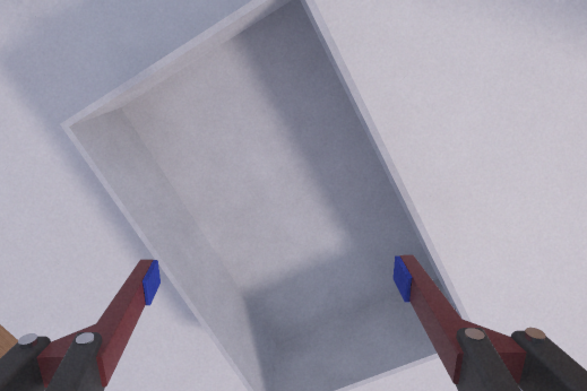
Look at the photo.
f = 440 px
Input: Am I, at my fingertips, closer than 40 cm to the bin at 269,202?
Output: yep
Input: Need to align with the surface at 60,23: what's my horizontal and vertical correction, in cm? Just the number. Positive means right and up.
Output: [-16.2, 9.0]
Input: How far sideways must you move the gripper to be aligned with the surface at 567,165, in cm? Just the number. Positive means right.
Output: 22.6
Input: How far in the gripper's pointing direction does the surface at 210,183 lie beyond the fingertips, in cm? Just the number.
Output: 20.3
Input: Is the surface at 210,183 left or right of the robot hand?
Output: left
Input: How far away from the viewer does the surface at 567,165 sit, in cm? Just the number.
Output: 33.4
